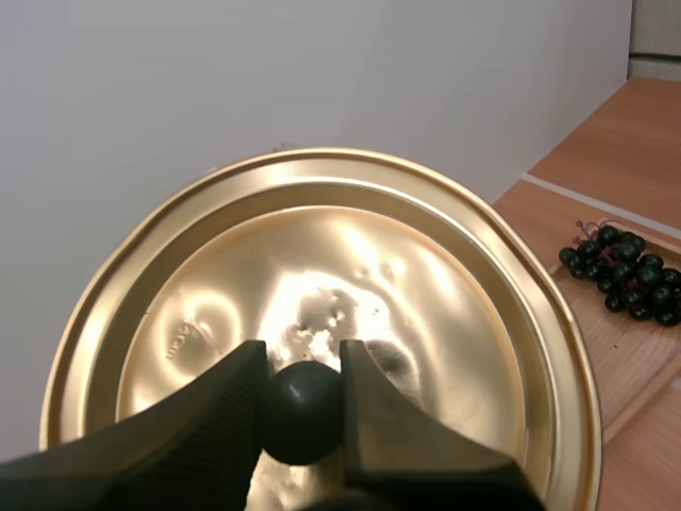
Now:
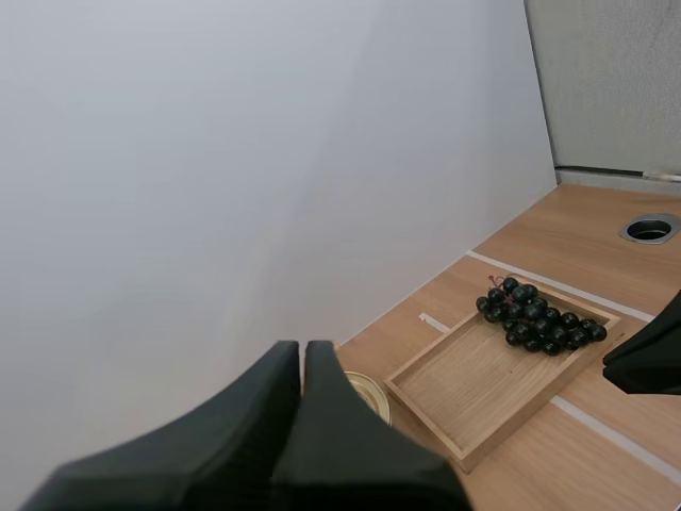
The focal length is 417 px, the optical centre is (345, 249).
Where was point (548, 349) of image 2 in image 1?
[665, 320]
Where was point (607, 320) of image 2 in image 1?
out of view
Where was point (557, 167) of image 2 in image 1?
[631, 55]
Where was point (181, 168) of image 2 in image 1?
[175, 119]
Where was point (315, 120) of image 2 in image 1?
[357, 22]
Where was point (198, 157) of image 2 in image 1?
[197, 98]
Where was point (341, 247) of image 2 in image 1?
hidden
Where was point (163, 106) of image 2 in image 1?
[131, 21]
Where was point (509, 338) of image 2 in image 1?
[610, 303]
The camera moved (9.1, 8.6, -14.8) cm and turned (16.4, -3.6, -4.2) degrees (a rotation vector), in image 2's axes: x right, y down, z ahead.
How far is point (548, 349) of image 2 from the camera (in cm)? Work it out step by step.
Match in image 1: (665, 320)
Lens distortion: small
Corrected for the turn = (665, 320) rotated by (-16.4, 3.6, 4.2) degrees = (736, 491)
Shift in x = 736 - 548 = 188 px
Pixels from centre = 736 - 345 = 391 px
Depth = (focal length · move right - pixels from centre · move ahead) / shift = (417 · 9.1 - 391 · (-14.8)) / 188 = (3794.7 - (-5786.8)) / 188 = 9581.5 / 188 = 51.0 cm
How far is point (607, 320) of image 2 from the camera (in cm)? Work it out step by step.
Match in image 1: out of view, so can't triangulate
Depth by eye ≈ 50.6 cm
